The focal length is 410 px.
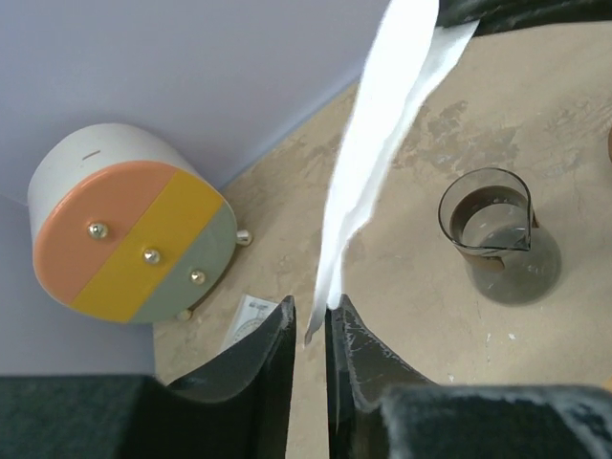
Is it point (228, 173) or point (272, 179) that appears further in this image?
point (228, 173)

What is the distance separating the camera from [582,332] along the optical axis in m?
0.344

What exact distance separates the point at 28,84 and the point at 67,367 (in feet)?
1.275

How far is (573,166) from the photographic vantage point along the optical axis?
0.409 meters

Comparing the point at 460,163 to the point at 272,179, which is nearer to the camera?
the point at 460,163

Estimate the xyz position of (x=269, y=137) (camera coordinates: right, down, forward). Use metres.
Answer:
(-0.064, -0.163, 0.738)

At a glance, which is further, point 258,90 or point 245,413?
point 258,90

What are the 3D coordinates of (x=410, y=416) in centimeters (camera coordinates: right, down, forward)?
(0.8, 1.5, 3.2)

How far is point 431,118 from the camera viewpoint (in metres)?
0.547

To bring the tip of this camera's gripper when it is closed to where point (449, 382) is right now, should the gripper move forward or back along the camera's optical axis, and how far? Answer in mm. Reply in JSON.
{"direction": "forward", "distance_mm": 246}

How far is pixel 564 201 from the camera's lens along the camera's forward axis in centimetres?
39.9

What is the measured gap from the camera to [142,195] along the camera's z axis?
1.683ft

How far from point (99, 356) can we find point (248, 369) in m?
0.650

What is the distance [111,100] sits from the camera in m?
0.621

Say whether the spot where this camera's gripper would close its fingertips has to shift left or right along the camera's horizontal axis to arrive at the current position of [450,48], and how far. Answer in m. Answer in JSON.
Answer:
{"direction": "right", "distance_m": 0.036}

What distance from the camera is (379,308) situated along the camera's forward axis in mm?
473

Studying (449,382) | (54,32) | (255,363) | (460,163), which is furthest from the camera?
(54,32)

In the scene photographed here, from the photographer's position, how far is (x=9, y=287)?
59.6 cm

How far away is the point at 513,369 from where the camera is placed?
0.364 m

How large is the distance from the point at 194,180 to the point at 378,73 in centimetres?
44.8

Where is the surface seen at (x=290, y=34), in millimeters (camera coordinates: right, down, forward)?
(-23, -293, 623)

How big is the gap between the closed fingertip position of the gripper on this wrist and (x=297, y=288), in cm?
41.5

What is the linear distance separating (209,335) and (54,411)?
2.012 ft

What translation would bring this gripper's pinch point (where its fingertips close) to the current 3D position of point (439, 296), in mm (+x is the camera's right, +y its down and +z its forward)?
(141, 47, 288)

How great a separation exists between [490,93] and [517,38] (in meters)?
0.089

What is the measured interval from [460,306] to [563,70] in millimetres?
309

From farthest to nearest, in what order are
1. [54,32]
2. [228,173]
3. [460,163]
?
1. [228,173]
2. [54,32]
3. [460,163]
